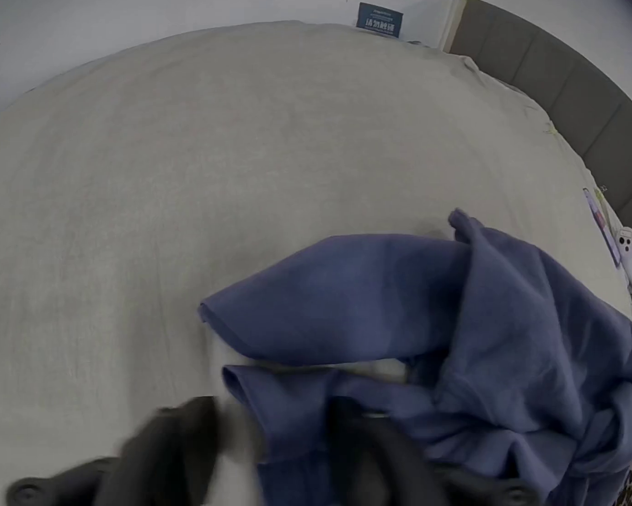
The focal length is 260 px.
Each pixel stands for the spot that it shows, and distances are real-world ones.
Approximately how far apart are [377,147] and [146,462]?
0.791ft

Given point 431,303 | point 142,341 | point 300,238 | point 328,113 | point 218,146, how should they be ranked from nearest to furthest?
point 142,341, point 431,303, point 300,238, point 218,146, point 328,113

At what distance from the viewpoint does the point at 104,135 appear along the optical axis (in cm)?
17.3

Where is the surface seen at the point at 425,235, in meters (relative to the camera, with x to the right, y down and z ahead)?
(0.074, -0.013, 0.166)

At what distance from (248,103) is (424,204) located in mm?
180

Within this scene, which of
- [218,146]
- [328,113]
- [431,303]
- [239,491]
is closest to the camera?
[239,491]

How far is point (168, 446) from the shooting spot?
0.178 ft

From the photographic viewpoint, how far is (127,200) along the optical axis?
0.451 ft

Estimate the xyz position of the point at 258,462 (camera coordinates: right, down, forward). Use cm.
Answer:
(-2.1, 8.8, 8.3)

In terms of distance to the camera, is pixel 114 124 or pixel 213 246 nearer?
pixel 213 246

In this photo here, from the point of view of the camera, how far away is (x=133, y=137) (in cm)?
17.3

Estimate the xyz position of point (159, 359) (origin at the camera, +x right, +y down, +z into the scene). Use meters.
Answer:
(-0.070, 0.048, 0.096)

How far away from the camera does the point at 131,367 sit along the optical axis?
0.295 ft

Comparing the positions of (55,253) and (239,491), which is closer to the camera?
(239,491)

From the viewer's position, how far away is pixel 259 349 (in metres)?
0.09

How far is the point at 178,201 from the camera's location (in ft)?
0.47

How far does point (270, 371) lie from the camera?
102 mm

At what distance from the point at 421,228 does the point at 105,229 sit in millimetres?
203

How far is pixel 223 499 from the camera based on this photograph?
7.0cm

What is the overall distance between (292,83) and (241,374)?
0.958 ft

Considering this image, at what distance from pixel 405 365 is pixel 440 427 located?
4.2 centimetres

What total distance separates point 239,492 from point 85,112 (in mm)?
390

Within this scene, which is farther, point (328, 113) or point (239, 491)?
point (328, 113)
